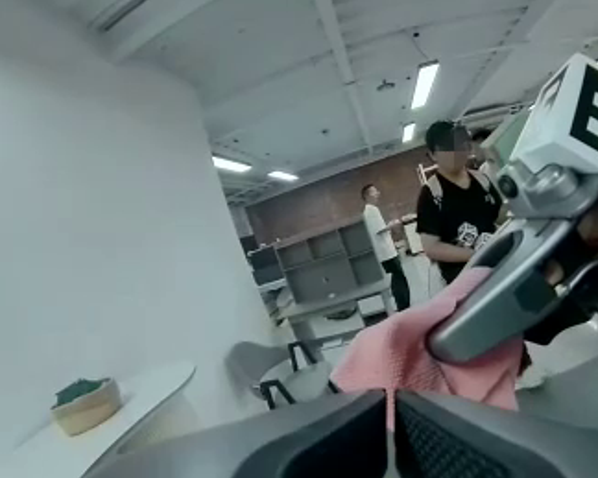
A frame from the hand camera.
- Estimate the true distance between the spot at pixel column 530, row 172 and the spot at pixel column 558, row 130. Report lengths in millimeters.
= 55
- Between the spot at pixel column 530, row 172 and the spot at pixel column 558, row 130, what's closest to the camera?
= spot at pixel column 558, row 130
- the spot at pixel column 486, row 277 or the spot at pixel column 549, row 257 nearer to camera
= spot at pixel column 549, row 257
